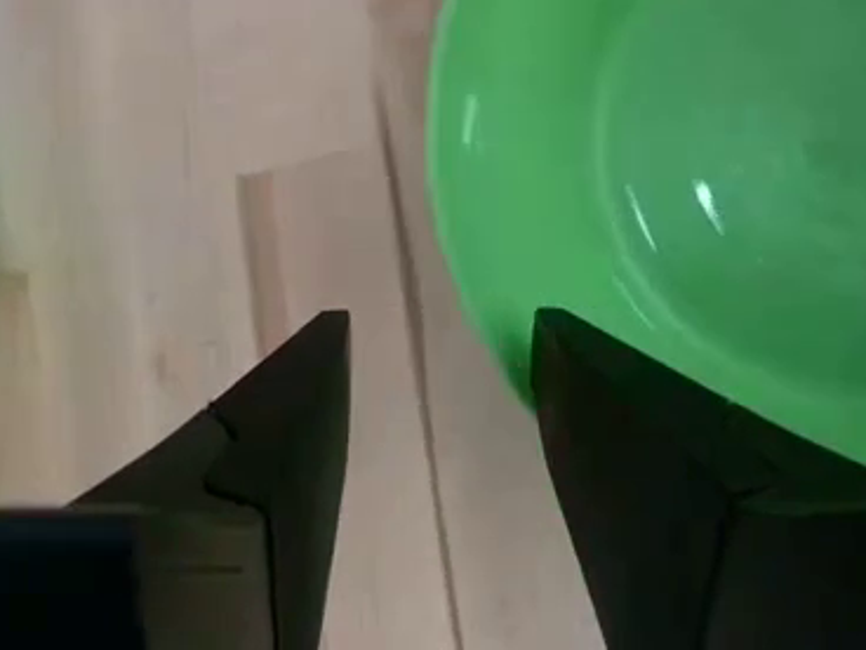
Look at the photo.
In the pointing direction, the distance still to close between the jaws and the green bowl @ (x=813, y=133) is 2.9 cm.
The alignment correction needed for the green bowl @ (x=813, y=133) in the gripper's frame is 6.1 cm to the right and 2.5 cm up.
